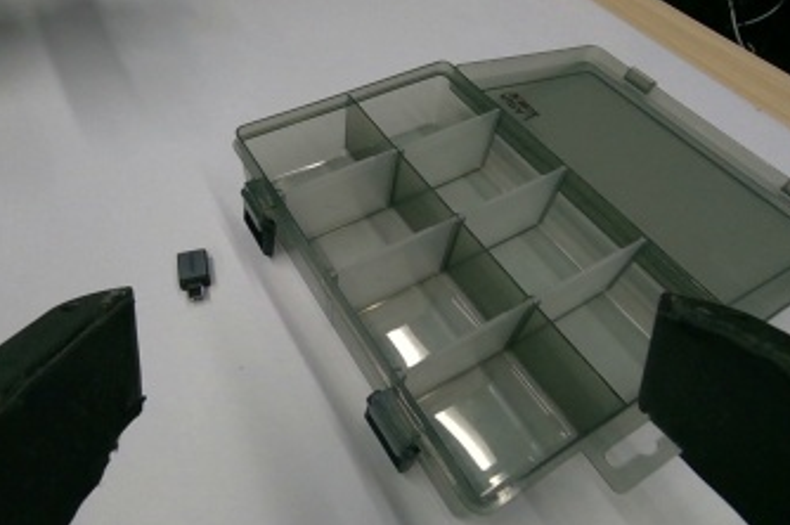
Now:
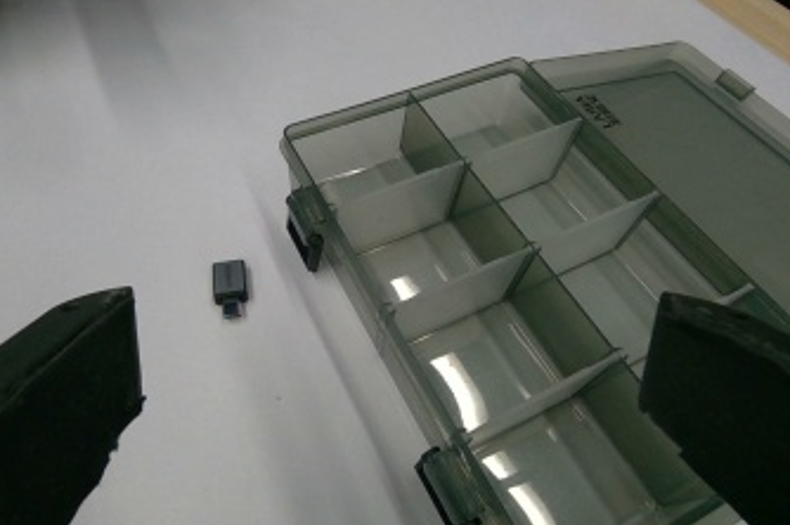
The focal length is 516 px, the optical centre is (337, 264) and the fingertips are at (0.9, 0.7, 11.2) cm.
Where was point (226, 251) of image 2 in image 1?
[189, 243]
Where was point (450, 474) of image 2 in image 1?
[390, 410]
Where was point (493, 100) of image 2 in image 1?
[426, 100]
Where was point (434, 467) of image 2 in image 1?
[376, 406]
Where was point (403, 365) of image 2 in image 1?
[348, 325]
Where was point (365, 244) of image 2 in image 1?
[316, 230]
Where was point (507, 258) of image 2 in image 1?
[435, 228]
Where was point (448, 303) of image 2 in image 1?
[388, 271]
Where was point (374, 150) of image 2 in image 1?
[321, 148]
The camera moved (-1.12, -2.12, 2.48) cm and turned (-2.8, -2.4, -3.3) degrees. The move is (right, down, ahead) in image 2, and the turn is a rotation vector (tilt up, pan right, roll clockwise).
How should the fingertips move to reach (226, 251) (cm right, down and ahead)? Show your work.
Same point in image 1: (189, 243)
Lens distortion: small
Without the rotation = (189, 243) rotated by (2.8, 2.4, 3.3) degrees = (214, 210)
Shift in y = 210 - 251 = -41 px
Pixels from centre = 210 - 264 = -54 px
Depth = (focal length * move down - pixels from centre * move ahead) / shift = (516 * (-2.12) - (-54) * 2.48) / (-41) = (-1093.92 - (-133.92)) / (-41) = -960 / (-41) = 23.4 cm
Right of the camera = (x - centre x) * depth / focal length = (226 - 337) * 23.4 / 516 = -5.0 cm
Down from the camera = (y - centre y) * depth / focal length = (251 - 264) * 23.4 / 516 = -0.6 cm
From the fingertips = (right, down, depth) - fingertips = (-5.0, -0.6, 23.4) - (0.9, 0.7, 11.2) = (-5.9, -1.3, 12.2) cm
Would the fingertips close on that exact spot? no
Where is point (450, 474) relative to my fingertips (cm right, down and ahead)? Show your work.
Same point in image 1: (390, 410)
Lens distortion: small
Without the rotation = (390, 410) rotated by (2.8, 2.4, 3.3) degrees = (403, 387)
Shift in y = 387 - 474 = -87 px
Pixels from centre = 387 - 264 = 123 px
Depth = (focal length * move down - pixels from centre * move ahead) / shift = (516 * (-2.12) - 123 * 2.48) / (-87) = (-1093.92 - 305.04) / (-87) = -1398.96 / (-87) = 16.1 cm
Right of the camera = (x - centre x) * depth / focal length = (450 - 337) * 16.1 / 516 = 3.5 cm
Down from the camera = (y - centre y) * depth / focal length = (474 - 264) * 16.1 / 516 = 6.6 cm
From the fingertips = (right, down, depth) - fingertips = (3.5, 6.6, 16.1) - (0.9, 0.7, 11.2) = (2.6, 5.9, 4.9) cm
Would the fingertips close on that exact spot? no
